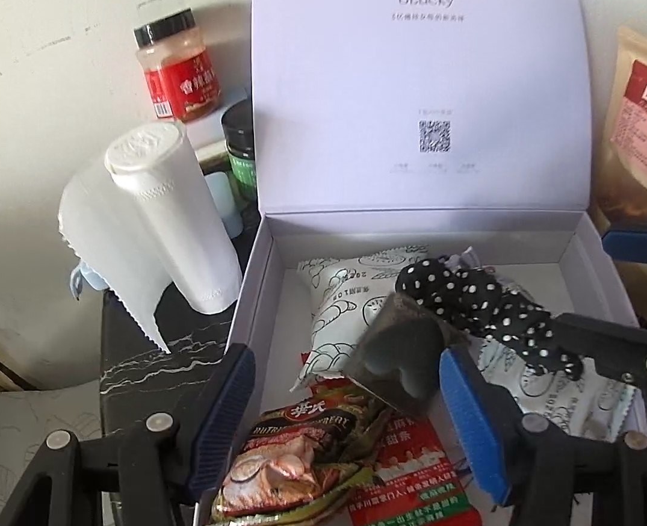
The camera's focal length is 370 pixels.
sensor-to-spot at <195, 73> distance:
302 millimetres.
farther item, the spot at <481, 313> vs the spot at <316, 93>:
The spot at <316, 93>.
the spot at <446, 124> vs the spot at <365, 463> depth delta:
61 millimetres.
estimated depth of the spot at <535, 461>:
58 millimetres.
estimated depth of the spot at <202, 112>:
328 millimetres.
